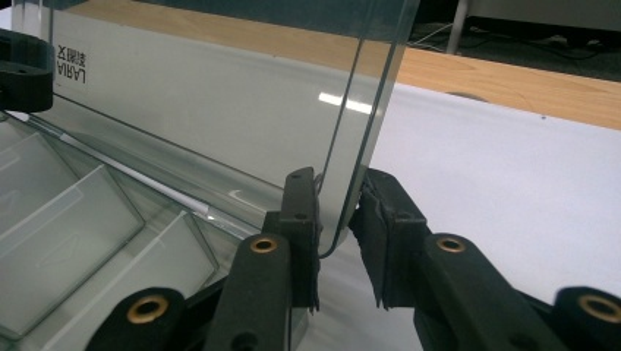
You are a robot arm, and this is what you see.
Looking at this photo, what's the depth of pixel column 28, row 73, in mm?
around 155 millimetres

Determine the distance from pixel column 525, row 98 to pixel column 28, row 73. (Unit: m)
around 0.315 metres

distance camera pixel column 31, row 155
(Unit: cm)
around 14.6 centimetres

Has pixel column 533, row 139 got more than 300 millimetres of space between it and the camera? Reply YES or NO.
NO

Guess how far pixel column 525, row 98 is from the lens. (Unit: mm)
around 242 millimetres

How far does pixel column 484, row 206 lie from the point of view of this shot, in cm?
around 15.3 centimetres

